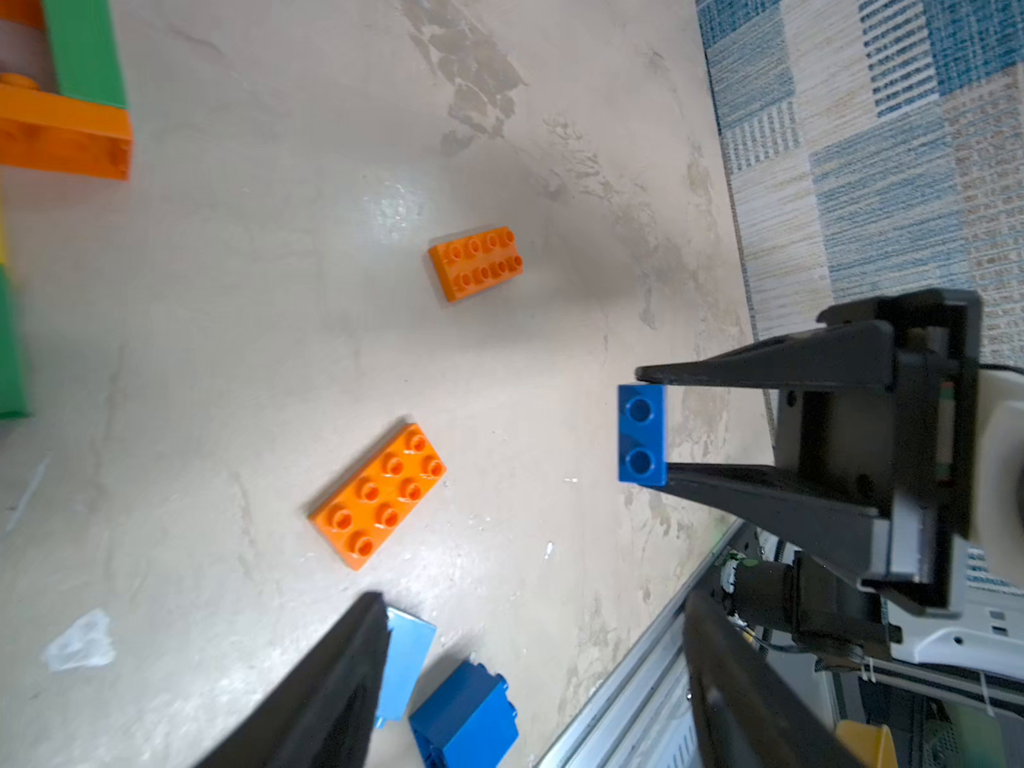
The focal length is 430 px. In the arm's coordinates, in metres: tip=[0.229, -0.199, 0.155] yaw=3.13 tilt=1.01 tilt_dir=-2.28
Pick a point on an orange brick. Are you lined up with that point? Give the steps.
Orange brick: pixel (381, 494)
Where the gripper would land if lowered vertically: (315, 551)
Offset right in the image ≈ 0.024 m
Offset up in the image ≈ 0.022 m
Image right, in the arm's axes = (cos(yaw), sin(yaw)) = (cos(3.13), sin(3.13)) = (-1.000, 0.012)
Image up, in the arm's axes = (-sin(yaw), cos(yaw)) = (-0.012, -1.000)
Move = offset right × image right + offset up × image up = 0.024 × (-1.000, 0.012) + 0.022 × (-0.012, -1.000) = (-0.024, -0.022) m
Target = tip + move = (0.229, -0.199) + (-0.024, -0.022) = (0.205, -0.221) m
Distance to move = √((-0.024)² + (-0.022)²) = 0.033 m
Lined up (within 0.02 m)? 0.033 ≥ 0.02, so no
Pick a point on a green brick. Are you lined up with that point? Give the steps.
Green brick: pixel (87, 73)
Where the gripper would land if lowered vertically: (315, 551)
Offset right in the image ≈ -0.096 m
Offset up in the image ≈ 0.146 m
Image right, in the arm's axes = (cos(yaw), sin(yaw)) = (cos(3.13), sin(3.13)) = (-1.000, 0.012)
Image up, in the arm's axes = (-sin(yaw), cos(yaw)) = (-0.012, -1.000)
Move = offset right × image right + offset up × image up = -0.096 × (-1.000, 0.012) + 0.146 × (-0.012, -1.000) = (0.094, -0.147) m
Target = tip + move = (0.229, -0.199) + (0.094, -0.147) = (0.323, -0.346) m
Distance to move = √(0.094² + (-0.147)²) = 0.174 m
Lined up (within 0.02 m)? 0.174 ≥ 0.02, so no
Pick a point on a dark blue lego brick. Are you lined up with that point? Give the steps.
Dark blue lego brick: pixel (642, 398)
Where the gripper would land if lowered vertically: (315, 551)
Offset right in the image ≈ 0.059 m
Offset up in the image ≈ 0.054 m
Image right, in the arm's axes = (cos(yaw), sin(yaw)) = (cos(3.13), sin(3.13)) = (-1.000, 0.012)
Image up, in the arm's axes = (-sin(yaw), cos(yaw)) = (-0.012, -1.000)
Move = offset right × image right + offset up × image up = 0.059 × (-1.000, 0.012) + 0.054 × (-0.012, -1.000) = (-0.060, -0.053) m
Target = tip + move = (0.229, -0.199) + (-0.060, -0.053) = (0.169, -0.252) m
Distance to move = √((-0.060)² + (-0.053)²) = 0.080 m
Lined up (within 0.02 m)? 0.080 ≥ 0.02, so no
